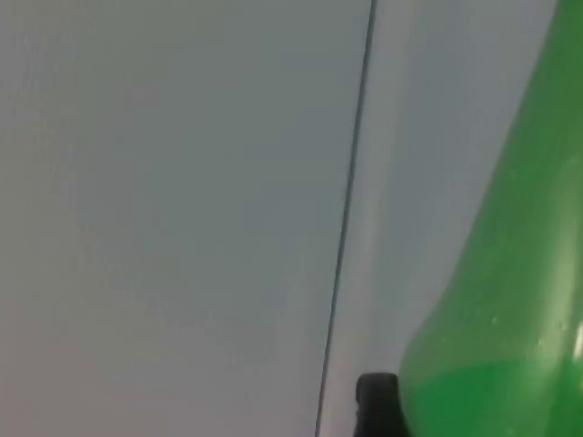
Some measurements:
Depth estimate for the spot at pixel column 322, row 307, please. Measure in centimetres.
37.3

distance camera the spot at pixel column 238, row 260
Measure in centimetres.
35.4

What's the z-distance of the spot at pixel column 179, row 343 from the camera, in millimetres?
359

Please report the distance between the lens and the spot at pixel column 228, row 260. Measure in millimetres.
353

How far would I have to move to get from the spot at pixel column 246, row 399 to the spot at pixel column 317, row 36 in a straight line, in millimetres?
189

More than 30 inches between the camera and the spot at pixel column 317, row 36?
No

